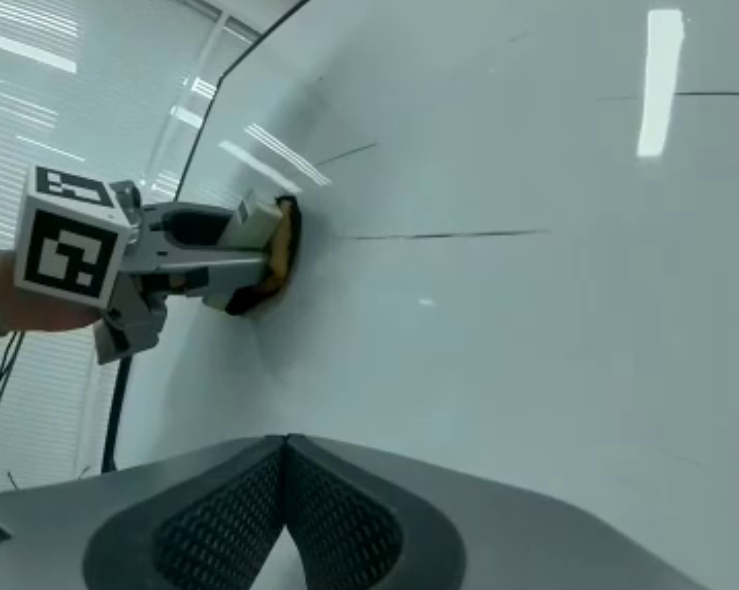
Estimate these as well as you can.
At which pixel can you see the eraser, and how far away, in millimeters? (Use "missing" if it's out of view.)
(283, 244), 233 mm
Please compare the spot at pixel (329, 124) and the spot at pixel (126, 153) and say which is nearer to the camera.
spot at pixel (329, 124)
